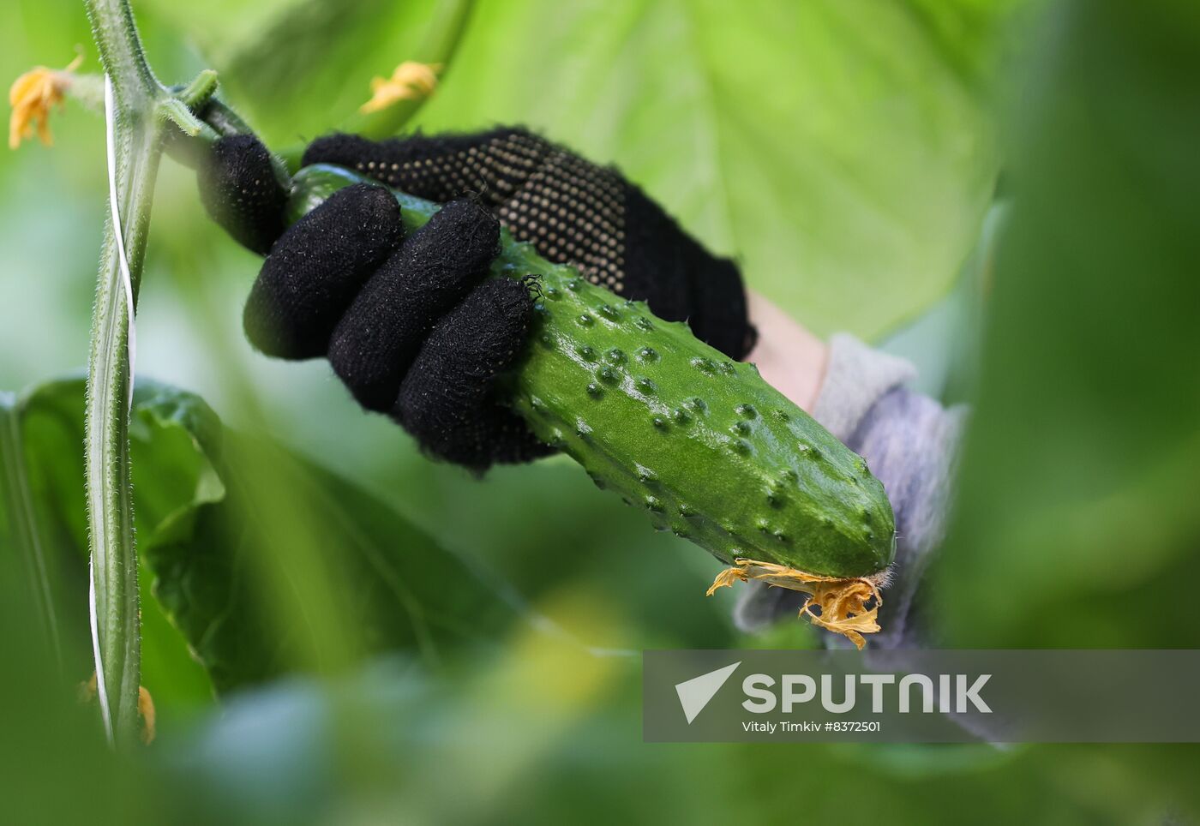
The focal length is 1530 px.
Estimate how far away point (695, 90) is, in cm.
59.5
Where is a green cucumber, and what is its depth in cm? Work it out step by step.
Pixel: (677, 423)
Opposite edges: (303, 169), (884, 567)
Apparent size = sqrt((884 - 303)**2 + (567 - 169)**2) = 704 px
Actual size ~ 17.3 cm
Depth = focal length * actual size / apparent size = 1530 * 17.3 / 704 = 37.6 cm
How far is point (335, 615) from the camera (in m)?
0.509
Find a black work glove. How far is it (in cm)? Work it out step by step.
Pixel: (440, 272)
Opposite edges: (209, 210), (741, 287)
Apparent size = sqrt((741 - 209)**2 + (287 - 210)**2) = 538 px
Actual size ~ 14.4 cm
Depth = focal length * actual size / apparent size = 1530 * 14.4 / 538 = 41.0 cm
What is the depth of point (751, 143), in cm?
60.1
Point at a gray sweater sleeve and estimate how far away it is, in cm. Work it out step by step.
Pixel: (902, 469)
Opposite edges: (870, 644), (899, 359)
Apparent size = sqrt((899 - 870)**2 + (644 - 359)**2) = 286 px
Actual size ~ 9.3 cm
Depth = focal length * actual size / apparent size = 1530 * 9.3 / 286 = 49.8 cm
